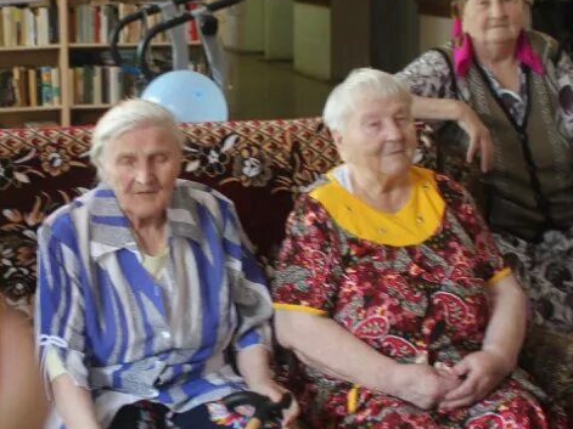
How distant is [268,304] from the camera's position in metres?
2.84

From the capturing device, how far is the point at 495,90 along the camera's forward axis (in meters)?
3.48

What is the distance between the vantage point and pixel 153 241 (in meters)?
2.76

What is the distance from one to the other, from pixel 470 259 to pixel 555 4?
6.60 m

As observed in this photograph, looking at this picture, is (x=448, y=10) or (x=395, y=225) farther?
(x=448, y=10)

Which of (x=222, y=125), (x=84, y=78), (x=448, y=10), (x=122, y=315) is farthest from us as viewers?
(x=448, y=10)

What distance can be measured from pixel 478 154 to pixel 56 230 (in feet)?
3.67

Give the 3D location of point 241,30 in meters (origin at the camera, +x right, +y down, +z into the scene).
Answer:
(-0.53, -2.14, 15.61)

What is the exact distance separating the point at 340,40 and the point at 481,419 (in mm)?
10099

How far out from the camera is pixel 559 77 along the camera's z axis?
354 centimetres

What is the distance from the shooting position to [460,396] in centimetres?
271

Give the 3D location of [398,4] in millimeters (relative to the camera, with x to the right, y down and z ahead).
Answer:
(1022, -1946, 12562)

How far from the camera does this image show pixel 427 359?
2.78 meters

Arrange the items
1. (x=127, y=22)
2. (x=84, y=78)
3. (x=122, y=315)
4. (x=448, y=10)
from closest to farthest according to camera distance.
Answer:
(x=122, y=315) → (x=127, y=22) → (x=84, y=78) → (x=448, y=10)

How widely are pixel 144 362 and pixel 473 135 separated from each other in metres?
1.07

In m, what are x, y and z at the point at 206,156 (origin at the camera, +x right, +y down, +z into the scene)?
(-0.19, -0.14, 3.18)

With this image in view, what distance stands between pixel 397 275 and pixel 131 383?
0.60 m

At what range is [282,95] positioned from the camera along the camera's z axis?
11.7 meters

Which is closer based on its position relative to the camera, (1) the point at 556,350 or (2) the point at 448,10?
(1) the point at 556,350

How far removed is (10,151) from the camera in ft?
9.99

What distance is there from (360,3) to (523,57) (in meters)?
9.25

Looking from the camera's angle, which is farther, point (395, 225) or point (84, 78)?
point (84, 78)

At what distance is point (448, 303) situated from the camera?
9.32 ft
